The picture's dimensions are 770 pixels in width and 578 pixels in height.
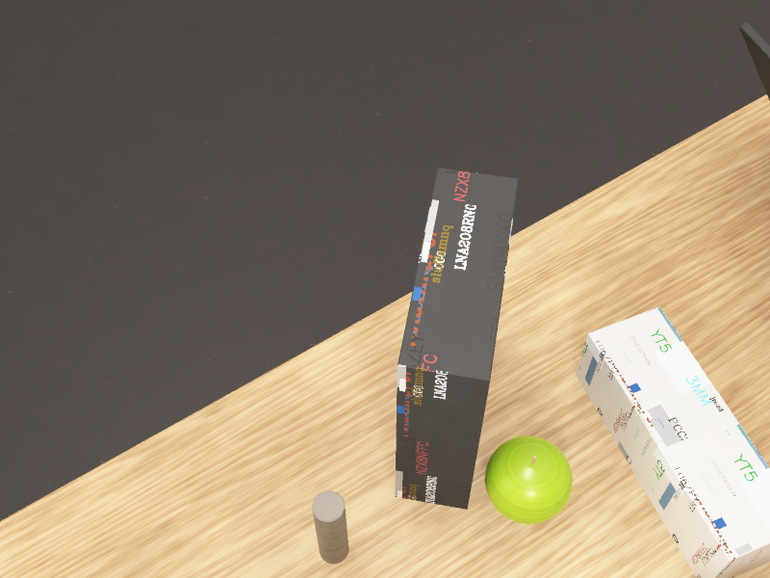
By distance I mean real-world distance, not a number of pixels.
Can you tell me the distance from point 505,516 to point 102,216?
1.280 metres

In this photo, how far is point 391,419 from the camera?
2.709 ft

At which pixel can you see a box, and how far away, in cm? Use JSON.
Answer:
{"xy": [451, 336], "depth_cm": 62.4}

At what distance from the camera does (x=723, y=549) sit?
69.3cm

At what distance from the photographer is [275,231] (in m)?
1.813

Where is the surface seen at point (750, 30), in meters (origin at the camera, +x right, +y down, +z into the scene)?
(0.306, -0.217, 0.827)

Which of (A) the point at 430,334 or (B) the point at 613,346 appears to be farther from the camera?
(B) the point at 613,346

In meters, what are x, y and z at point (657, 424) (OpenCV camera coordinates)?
(0.207, 0.102, 0.747)

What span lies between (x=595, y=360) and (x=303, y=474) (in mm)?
253

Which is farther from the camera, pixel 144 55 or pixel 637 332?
pixel 144 55

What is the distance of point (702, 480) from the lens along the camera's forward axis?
722 mm

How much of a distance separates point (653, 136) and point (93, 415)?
3.849ft

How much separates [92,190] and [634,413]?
136.8cm

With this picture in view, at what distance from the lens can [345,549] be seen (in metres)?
0.743

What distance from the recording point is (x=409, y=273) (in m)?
1.760

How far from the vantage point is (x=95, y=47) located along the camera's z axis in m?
2.091

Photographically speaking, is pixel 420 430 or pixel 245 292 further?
pixel 245 292

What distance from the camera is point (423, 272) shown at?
0.652 meters
